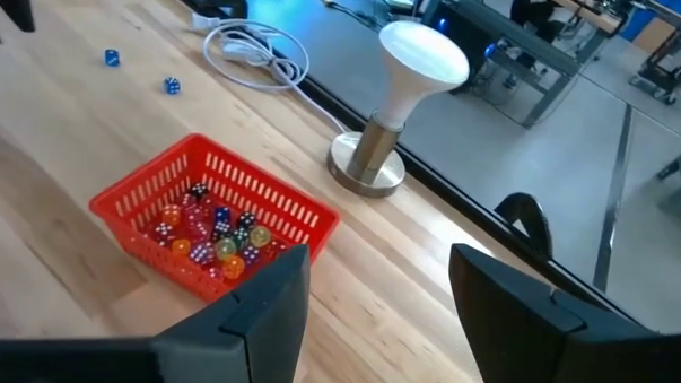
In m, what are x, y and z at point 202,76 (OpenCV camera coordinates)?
(-0.181, -0.152, 0.485)

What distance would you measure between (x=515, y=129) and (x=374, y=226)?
8.558 ft

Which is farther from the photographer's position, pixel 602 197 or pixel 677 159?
pixel 677 159

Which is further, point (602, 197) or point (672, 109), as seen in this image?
point (672, 109)

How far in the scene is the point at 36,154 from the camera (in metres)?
0.328

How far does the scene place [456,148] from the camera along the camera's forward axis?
2198 millimetres

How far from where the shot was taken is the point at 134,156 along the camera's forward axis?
36.2 cm

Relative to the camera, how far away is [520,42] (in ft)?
8.817

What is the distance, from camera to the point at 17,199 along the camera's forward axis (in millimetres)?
296

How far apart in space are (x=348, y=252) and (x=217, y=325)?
0.311 m

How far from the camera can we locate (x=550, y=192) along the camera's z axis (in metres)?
2.201

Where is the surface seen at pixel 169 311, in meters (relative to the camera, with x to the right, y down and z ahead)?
(-0.128, 0.090, 0.276)

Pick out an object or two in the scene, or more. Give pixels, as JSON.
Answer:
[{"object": "white cable", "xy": [259, 48]}]

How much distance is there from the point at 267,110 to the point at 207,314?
442 mm

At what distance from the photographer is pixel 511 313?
0.072 metres

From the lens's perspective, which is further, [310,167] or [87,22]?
[87,22]

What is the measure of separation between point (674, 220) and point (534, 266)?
2.933 m

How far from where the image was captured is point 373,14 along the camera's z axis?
3375 mm
